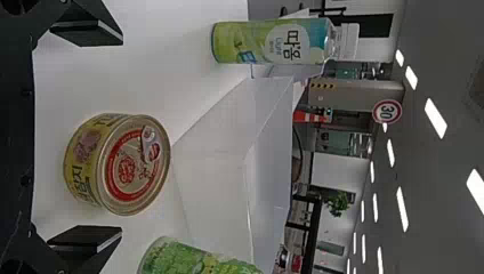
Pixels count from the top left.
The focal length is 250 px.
The true width of the round can at x=117, y=160 is 8.0 cm.
